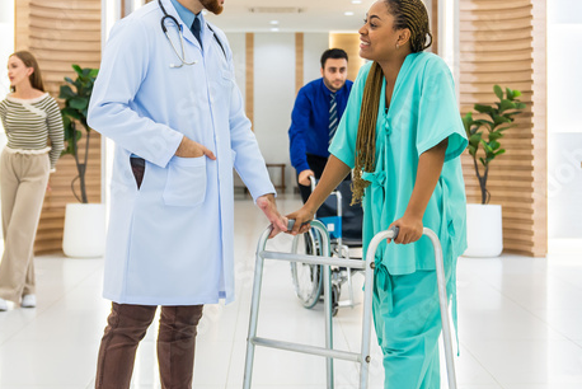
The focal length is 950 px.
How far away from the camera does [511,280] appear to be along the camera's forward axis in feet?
24.1

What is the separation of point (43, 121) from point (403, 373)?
145 inches

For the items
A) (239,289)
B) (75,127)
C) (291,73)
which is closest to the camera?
(239,289)

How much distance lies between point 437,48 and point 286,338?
5786mm

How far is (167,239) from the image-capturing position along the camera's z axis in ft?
9.63

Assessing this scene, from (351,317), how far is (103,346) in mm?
3087

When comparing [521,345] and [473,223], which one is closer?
[521,345]

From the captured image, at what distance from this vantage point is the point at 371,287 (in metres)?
2.92

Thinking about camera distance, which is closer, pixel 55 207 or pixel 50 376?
pixel 50 376

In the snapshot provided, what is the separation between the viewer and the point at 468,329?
217 inches

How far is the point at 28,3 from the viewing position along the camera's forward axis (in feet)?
27.4

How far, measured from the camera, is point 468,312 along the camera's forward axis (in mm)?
6045

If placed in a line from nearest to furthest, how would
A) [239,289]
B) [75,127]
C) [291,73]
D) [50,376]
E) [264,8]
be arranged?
[50,376], [239,289], [75,127], [264,8], [291,73]

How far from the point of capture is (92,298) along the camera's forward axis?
6583 mm

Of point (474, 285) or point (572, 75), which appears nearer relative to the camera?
point (474, 285)

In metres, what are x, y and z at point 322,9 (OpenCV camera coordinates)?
(0.48, -2.82, 14.30)

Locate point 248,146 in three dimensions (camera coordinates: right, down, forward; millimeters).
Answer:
(-145, -164, 3243)

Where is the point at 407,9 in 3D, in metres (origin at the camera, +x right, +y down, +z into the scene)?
(0.36, -0.58, 2.94)

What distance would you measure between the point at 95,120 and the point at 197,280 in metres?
0.58

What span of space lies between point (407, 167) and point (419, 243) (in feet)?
0.79

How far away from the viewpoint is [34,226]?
601 cm

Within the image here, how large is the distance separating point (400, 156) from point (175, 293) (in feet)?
2.67

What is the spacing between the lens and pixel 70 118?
8351 mm
